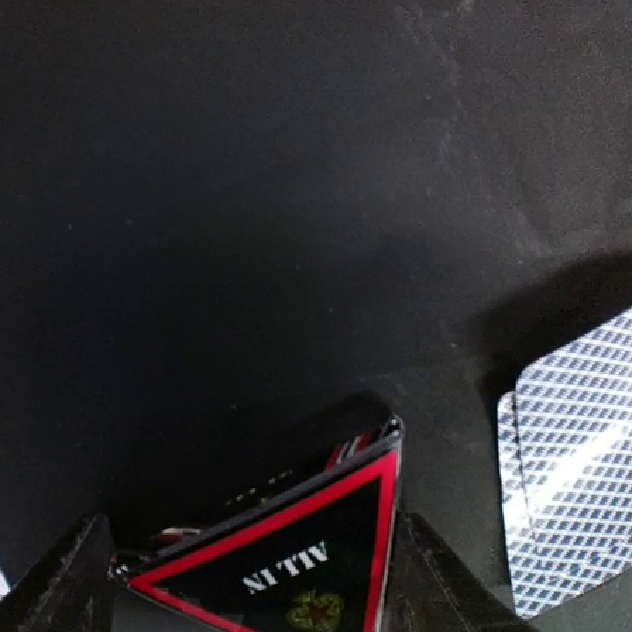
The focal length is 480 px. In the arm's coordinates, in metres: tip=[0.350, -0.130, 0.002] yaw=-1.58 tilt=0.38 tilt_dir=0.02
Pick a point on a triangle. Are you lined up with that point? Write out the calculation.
Triangle: at (298, 576)
Where the gripper would land: (250, 541)
Offset right in the image ≈ 0.009 m
Offset up in the image ≈ -0.003 m
Image right, in the arm's axes = (cos(yaw), sin(yaw)) = (cos(-1.58), sin(-1.58)) = (-0.009, -1.000)
Image up, in the arm's axes = (-sin(yaw), cos(yaw)) = (1.000, -0.009)
Move = offset right × image right + offset up × image up = 0.009 × (-0.009, -1.000) + (-0.003) × (1.000, -0.009) = (-0.003, -0.009) m
Goal = tip + move = (0.350, -0.130) + (-0.003, -0.009) = (0.347, -0.139) m
Distance to move = √((-0.003)² + (-0.009)²) = 0.009 m
Lined up (within 0.02 m)? 0.009 < 0.02, so yes
